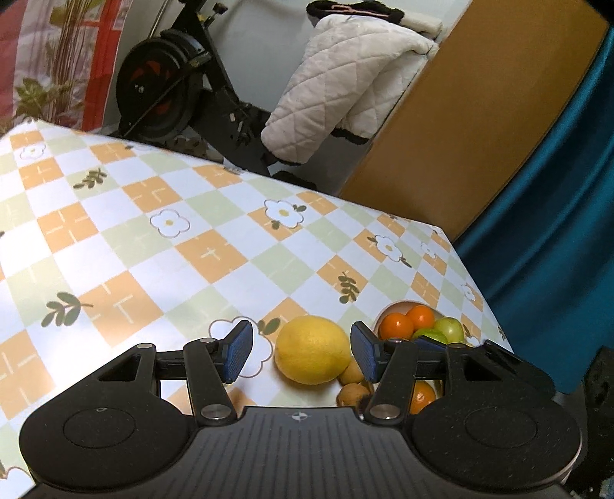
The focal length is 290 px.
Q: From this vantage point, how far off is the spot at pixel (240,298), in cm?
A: 26.0 cm.
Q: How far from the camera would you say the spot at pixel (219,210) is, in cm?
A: 32.6 cm.
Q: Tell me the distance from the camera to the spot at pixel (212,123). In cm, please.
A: 96.2 cm.
